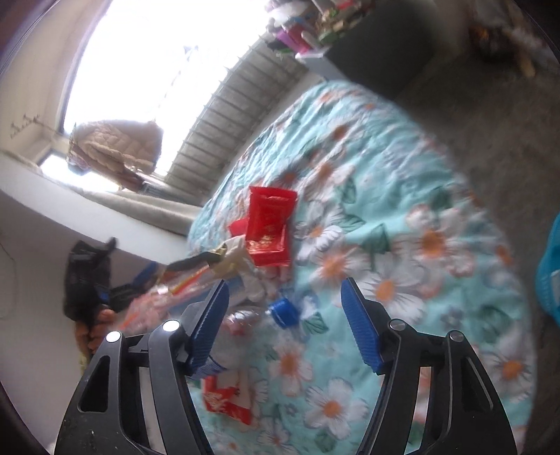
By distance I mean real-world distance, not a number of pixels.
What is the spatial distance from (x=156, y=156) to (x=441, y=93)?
2269 mm

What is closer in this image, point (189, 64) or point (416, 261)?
point (416, 261)

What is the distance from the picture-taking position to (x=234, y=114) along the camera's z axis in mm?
2038

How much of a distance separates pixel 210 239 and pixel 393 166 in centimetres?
42.1

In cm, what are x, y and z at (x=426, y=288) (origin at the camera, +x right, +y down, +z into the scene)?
(9.5, 3.9, 11.8)

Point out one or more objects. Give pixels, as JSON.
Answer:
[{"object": "blue basket", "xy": [551, 276]}]

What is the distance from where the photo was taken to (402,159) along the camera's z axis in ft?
0.57

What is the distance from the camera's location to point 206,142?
2.18 metres

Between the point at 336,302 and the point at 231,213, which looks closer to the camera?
the point at 336,302

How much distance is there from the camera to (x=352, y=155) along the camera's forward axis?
0.22 m

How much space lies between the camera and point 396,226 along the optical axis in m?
0.15

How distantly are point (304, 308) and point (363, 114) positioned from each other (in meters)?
0.24

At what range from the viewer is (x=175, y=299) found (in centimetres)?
18.1

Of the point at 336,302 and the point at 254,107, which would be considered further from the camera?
the point at 254,107

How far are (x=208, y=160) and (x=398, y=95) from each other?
2141 mm

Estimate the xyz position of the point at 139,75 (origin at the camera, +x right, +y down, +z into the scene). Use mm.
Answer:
(-1482, -1581, 1366)

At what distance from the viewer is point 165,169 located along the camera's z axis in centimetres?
225.0

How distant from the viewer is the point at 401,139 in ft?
0.60
